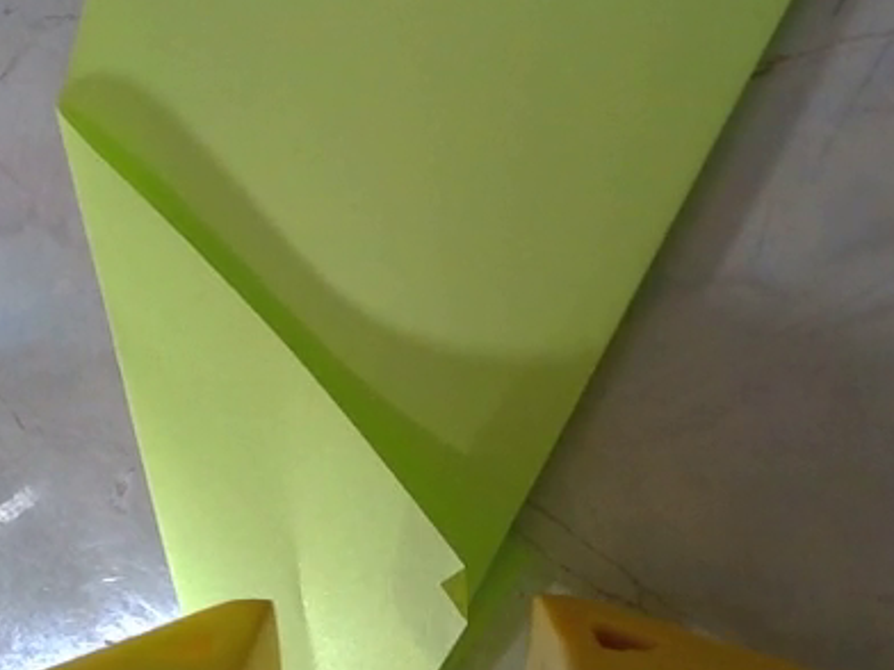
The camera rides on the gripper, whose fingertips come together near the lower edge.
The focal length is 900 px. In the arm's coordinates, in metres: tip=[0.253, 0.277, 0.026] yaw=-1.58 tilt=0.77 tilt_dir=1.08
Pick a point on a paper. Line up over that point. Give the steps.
Paper: pixel (429, 21)
Spot straight below the gripper: (483, 599)
Offset right in the picture ≈ -0.006 m
Offset up in the picture ≈ 0.066 m
Picture right, in the arm's axes = (cos(yaw), sin(yaw)) = (cos(-1.58), sin(-1.58)) = (-0.009, -1.000)
Picture up, in the arm's axes = (-sin(yaw), cos(yaw)) = (1.000, -0.009)
Move = offset right * picture right + offset up * picture up = -0.006 * (-0.009, -1.000) + 0.066 * (1.000, -0.009) = (0.066, 0.005) m
Goal = tip + move = (0.253, 0.277) + (0.066, 0.005) = (0.319, 0.282) m
Distance to move = sqrt(0.066^2 + 0.005^2) = 0.066 m
Lined up to begin with (within 0.02 m)? 0.066 >= 0.02, so no
